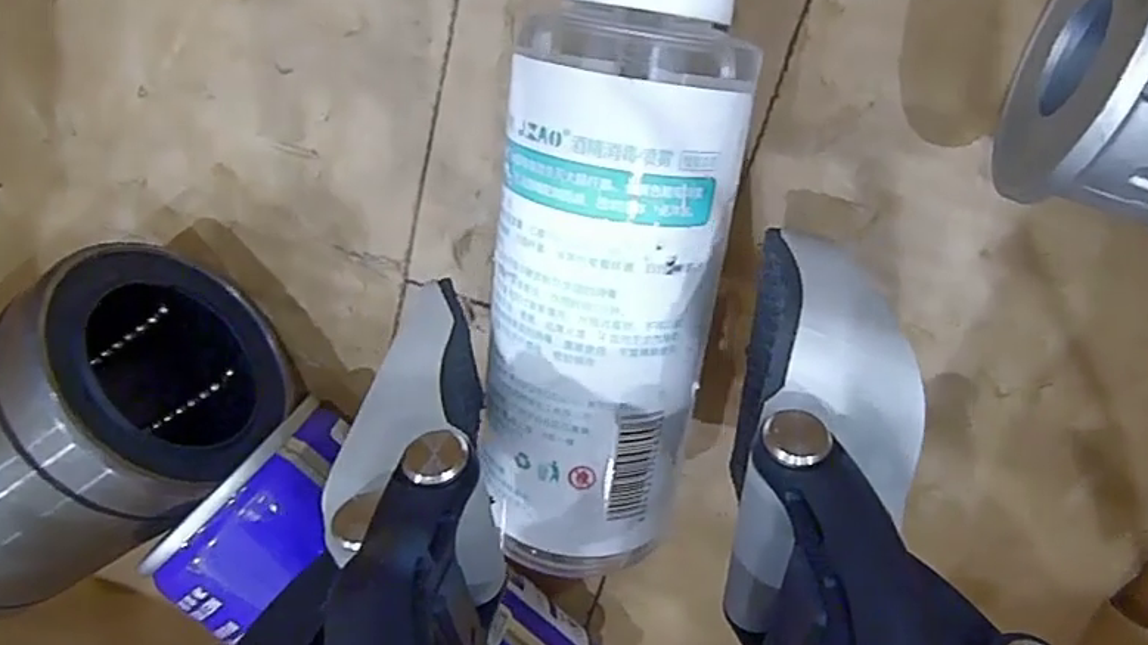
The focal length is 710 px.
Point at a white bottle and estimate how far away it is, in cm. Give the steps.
Position in the image: (630, 87)
Edges: (509, 106), (742, 150)
Size in the image = √((742 - 509)² + (150 - 106)²) = 237 px
Actual size ≈ 3.5 cm
Depth = focal length × actual size / size in the image = 710 × 3.5 / 237 = 10.5 cm
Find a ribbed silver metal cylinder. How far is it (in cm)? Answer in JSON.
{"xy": [177, 357], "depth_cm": 14.0}
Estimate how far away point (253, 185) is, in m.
0.146
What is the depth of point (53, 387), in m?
0.114
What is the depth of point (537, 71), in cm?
10.2
